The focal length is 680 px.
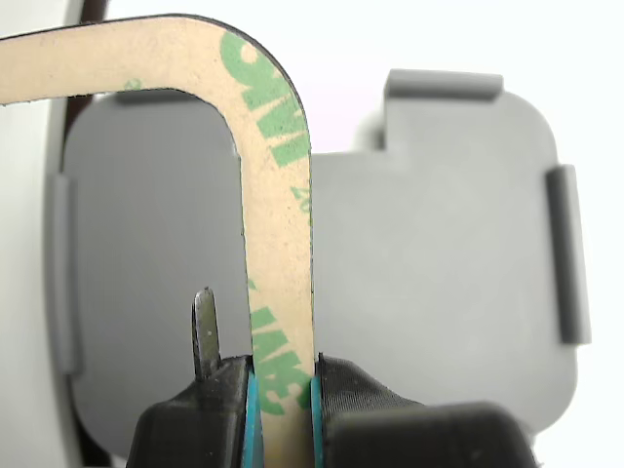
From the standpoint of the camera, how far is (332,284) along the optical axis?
1.019ft

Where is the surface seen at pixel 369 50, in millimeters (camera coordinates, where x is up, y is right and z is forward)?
(114, 26, 369)

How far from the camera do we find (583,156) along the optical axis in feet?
1.209

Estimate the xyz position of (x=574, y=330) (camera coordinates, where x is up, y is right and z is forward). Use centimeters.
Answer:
(-3.7, 11.6, 28.9)

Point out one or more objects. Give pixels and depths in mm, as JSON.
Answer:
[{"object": "gray box", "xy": [439, 283], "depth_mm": 308}]

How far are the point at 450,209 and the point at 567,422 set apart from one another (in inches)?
5.80

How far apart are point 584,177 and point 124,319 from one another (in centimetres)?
26.7

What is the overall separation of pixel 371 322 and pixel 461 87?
11.8 cm

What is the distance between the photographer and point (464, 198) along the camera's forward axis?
31.1 cm

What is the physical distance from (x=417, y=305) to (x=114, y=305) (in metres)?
0.144

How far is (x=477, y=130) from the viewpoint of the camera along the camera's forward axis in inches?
12.38

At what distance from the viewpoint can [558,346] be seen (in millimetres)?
301

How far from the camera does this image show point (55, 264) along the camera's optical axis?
310mm

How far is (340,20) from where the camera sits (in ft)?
1.213

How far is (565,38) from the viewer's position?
1.238 feet
